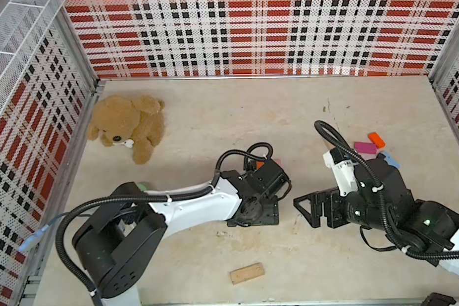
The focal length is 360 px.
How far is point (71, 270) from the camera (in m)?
0.49
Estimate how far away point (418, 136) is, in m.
1.07
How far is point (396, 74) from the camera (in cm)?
125.3
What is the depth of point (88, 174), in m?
1.01
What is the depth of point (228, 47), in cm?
120.0
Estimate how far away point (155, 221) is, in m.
0.47
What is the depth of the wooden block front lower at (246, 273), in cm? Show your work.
Edge pixels: (229, 278), (264, 268)
Actual size ≈ 8.3 cm
Size in pixels = sqrt((264 - 229)^2 + (278 - 268)^2) = 36 px
Depth = focal length * actual size / size in pixels = 360 * 8.3 / 36 = 83.0 cm
